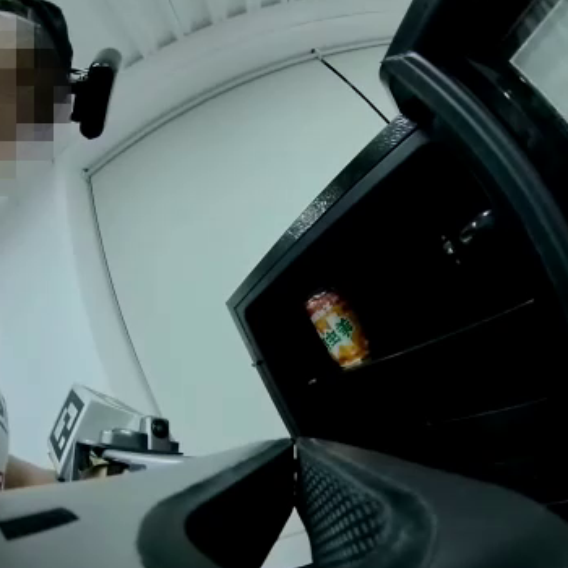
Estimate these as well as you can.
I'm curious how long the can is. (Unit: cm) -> Around 10.9 cm long.
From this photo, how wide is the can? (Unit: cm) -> That'd be about 5.4 cm.
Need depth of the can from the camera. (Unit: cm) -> It's about 32.2 cm away.
